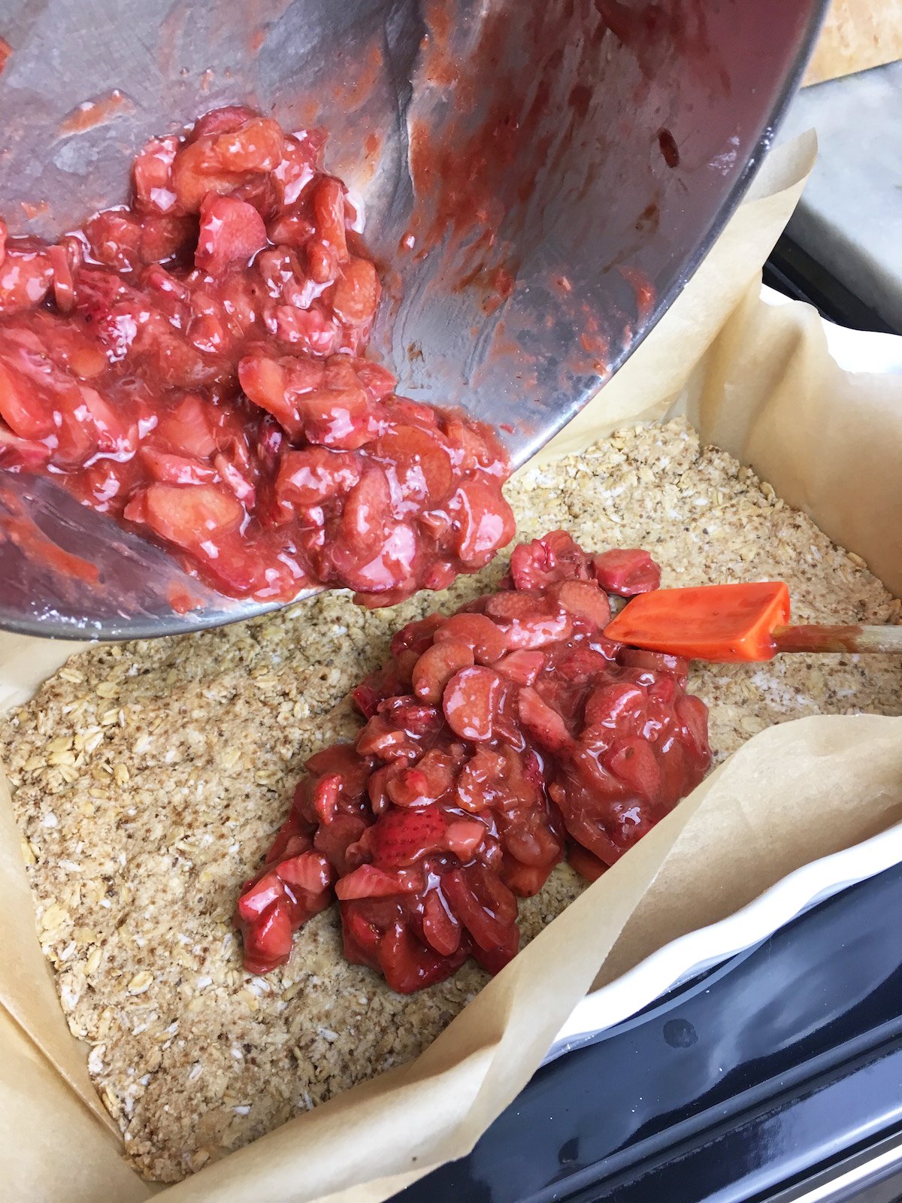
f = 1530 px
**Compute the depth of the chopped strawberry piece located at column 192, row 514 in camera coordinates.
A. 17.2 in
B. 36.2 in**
A.

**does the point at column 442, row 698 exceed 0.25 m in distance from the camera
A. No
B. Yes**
B.

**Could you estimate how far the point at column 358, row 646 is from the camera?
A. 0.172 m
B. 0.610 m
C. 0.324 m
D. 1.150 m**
B.

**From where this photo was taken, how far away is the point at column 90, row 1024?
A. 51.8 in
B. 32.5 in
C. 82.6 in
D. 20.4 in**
D.

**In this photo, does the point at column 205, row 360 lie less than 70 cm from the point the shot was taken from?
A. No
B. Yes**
B.

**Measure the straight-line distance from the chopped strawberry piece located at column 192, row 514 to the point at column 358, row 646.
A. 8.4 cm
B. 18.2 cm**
B.

